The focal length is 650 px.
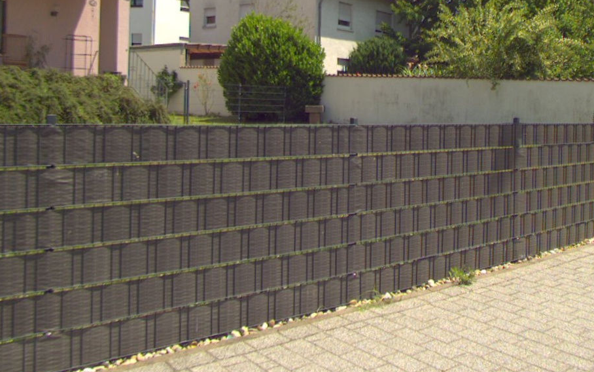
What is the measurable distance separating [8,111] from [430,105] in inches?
475

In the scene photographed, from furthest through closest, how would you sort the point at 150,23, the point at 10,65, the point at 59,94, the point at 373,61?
the point at 150,23
the point at 373,61
the point at 10,65
the point at 59,94

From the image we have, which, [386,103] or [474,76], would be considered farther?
[386,103]

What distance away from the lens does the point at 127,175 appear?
11.7ft

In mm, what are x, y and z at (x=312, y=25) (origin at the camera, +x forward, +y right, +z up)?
(30779, 753, 7431)

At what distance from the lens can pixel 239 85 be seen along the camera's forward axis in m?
22.6

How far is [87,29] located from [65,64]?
1.14m

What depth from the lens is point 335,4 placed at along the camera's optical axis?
31613 millimetres

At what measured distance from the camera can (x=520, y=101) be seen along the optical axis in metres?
17.9

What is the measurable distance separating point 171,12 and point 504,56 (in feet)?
100

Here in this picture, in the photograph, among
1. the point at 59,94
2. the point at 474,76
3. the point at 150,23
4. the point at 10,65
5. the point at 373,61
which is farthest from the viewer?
the point at 150,23

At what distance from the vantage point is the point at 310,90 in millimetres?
22483

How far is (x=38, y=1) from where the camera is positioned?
16.8 m

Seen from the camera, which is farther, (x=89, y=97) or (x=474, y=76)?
(x=474, y=76)

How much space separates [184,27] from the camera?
146 ft

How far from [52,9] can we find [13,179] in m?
15.4

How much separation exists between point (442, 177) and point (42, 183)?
3.02 meters

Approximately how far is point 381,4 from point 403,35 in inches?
107

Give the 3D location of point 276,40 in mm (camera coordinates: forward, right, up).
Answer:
(22029, -697, 4781)

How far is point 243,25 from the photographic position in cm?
2292

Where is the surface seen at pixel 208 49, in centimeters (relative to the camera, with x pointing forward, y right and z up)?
(2963, -402, 603)

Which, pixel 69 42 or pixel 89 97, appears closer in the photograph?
pixel 89 97

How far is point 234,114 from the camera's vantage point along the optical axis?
906 inches
